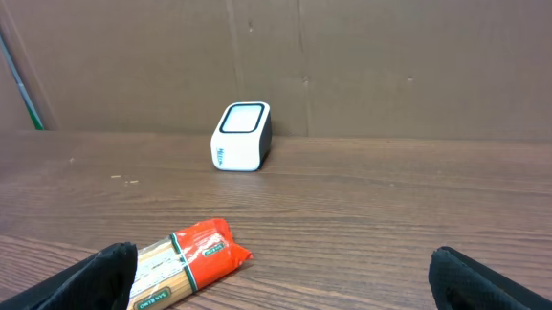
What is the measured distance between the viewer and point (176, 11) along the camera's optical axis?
2.094 feet

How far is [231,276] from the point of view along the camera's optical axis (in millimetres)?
338

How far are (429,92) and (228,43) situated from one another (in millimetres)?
398

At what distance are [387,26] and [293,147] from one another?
276mm

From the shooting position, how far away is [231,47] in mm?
633

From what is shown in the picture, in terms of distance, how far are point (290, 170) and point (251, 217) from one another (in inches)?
5.23

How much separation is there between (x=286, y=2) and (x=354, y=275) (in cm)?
46.9

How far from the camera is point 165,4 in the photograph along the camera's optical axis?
0.64 m

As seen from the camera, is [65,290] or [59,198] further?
[59,198]

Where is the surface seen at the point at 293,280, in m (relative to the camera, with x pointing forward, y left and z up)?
(0.324, -0.018, -0.130)

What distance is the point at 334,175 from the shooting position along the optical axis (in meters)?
0.50

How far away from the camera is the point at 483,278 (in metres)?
0.07

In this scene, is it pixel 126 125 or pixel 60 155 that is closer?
pixel 60 155

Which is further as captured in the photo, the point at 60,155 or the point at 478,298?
the point at 60,155

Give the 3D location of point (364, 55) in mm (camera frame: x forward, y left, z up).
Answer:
(551, -159, 179)

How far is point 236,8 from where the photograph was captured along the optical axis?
592mm

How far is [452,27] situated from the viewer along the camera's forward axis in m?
0.48

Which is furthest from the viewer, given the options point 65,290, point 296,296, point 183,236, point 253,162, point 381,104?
point 381,104

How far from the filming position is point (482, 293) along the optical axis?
7.0cm

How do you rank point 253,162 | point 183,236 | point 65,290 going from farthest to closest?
point 253,162 → point 183,236 → point 65,290

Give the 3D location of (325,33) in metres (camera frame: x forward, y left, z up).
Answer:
(0.556, -0.091, 0.222)

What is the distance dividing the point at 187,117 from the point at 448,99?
56.3 cm

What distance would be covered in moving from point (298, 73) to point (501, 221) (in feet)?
1.34
